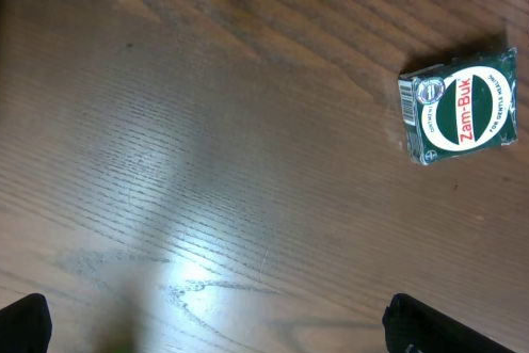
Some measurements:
- L/R offset from the jaws to the small barcode (cm): right by 13.1
- gripper line to the small barcode, vertical (wrist cam) (cm): up by 3.5
- the small barcode ahead of fingertips along the gripper's axis (cm): 17.3
